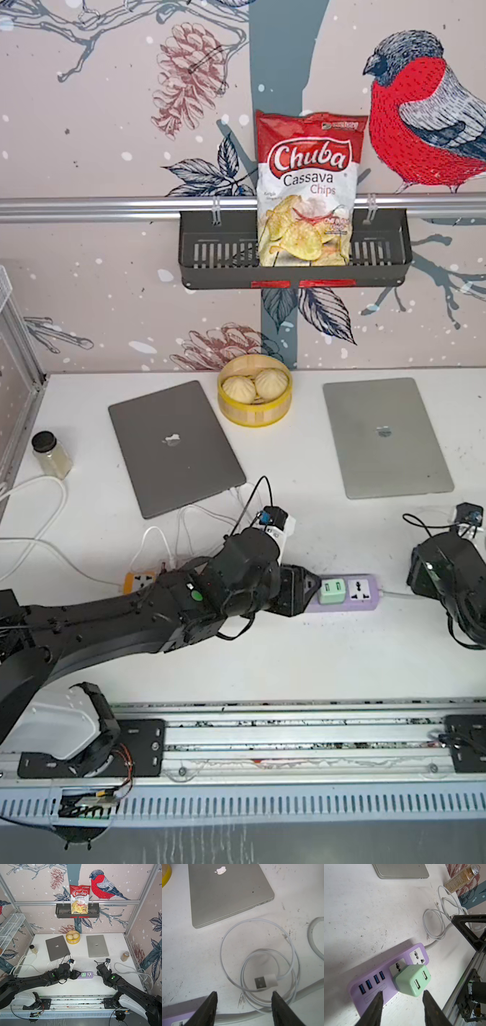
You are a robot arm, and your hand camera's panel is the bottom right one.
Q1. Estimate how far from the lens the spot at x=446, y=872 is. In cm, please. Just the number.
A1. 45.8

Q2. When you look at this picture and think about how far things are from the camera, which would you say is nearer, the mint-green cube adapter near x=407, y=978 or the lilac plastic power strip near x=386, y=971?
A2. mint-green cube adapter

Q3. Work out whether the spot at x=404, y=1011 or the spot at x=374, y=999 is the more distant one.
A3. spot at x=404, y=1011

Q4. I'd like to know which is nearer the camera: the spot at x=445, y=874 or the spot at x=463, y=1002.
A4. spot at x=463, y=1002

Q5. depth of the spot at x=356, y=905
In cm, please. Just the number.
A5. 16.5

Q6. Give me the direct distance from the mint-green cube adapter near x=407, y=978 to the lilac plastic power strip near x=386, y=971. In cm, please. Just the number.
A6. 4.1

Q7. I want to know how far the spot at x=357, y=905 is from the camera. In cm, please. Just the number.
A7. 16.7

